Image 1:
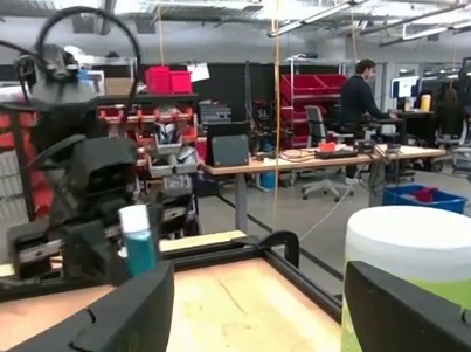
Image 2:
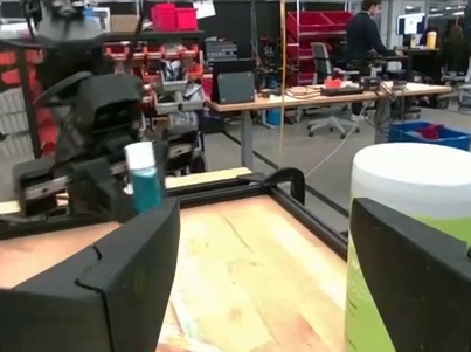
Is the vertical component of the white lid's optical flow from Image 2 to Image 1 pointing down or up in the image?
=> down
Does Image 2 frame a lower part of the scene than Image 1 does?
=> yes
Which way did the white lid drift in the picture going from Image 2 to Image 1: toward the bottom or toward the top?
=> toward the bottom
